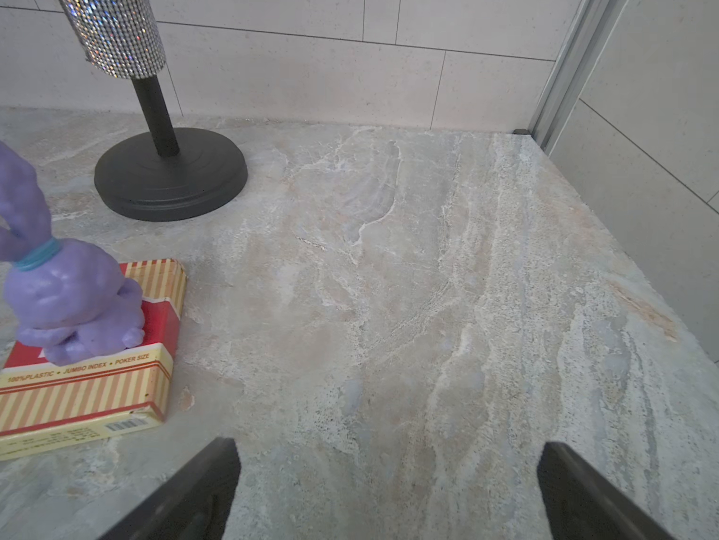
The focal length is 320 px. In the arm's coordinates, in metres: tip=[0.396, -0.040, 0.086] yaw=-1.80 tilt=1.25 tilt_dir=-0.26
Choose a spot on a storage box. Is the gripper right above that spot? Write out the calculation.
Storage box: at (52, 406)
Spot straight below the gripper: (377, 505)
Gap right in the picture ≈ -0.155 m
Gap up in the picture ≈ 0.029 m
Picture right, in the arm's axes = (cos(yaw), sin(yaw)) = (cos(-1.80), sin(-1.80)) = (-0.227, -0.974)
Picture up, in the arm's axes = (-sin(yaw), cos(yaw)) = (0.974, -0.227)
Move = gap right · picture right + gap up · picture up = -0.155 · (-0.227, -0.974) + 0.029 · (0.974, -0.227) = (0.063, 0.144) m
New position = tip + move = (0.396, -0.040) + (0.063, 0.144) = (0.459, 0.104) m
Length of the move = √(0.063² + 0.144²) = 0.157 m
Lined up (within 0.02 m)? 0.157 ≥ 0.02, so no
